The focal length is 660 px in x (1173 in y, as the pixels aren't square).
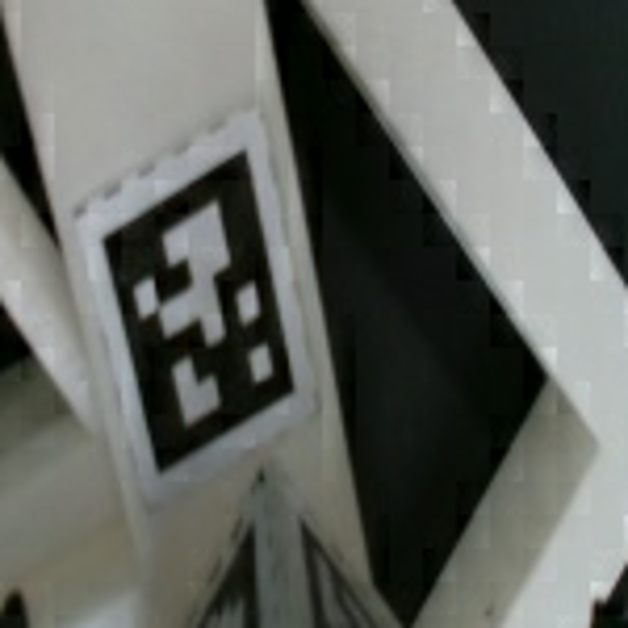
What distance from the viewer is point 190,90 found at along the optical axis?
8.1 centimetres

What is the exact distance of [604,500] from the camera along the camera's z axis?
17.9 cm

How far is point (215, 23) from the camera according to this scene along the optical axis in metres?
0.08

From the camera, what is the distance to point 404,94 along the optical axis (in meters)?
0.15

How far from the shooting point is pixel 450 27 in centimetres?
15.3

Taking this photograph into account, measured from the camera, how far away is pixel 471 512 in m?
0.21

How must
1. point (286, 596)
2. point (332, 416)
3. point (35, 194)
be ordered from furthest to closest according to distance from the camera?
1. point (35, 194)
2. point (332, 416)
3. point (286, 596)

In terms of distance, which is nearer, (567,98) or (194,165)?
(194,165)

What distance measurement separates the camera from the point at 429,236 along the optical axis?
7.62 inches

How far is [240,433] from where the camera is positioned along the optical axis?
0.291 ft

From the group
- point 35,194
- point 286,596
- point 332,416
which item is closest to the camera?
point 286,596

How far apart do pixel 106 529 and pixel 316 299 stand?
37mm

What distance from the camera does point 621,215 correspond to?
20.0 centimetres

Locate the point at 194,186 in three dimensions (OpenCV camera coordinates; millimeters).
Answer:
(-15, -9, 83)

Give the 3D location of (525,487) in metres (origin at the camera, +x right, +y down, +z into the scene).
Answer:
(0.060, 0.028, 0.194)

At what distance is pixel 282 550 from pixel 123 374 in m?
0.03

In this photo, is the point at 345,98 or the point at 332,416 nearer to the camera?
the point at 332,416

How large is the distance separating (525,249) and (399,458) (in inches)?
2.23

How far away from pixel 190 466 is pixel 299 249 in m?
0.02

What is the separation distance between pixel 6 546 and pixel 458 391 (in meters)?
0.14

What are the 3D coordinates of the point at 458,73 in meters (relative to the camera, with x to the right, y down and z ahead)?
(0.033, -0.031, 0.155)

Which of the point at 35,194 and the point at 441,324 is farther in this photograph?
the point at 441,324

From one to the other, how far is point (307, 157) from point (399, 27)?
41 millimetres
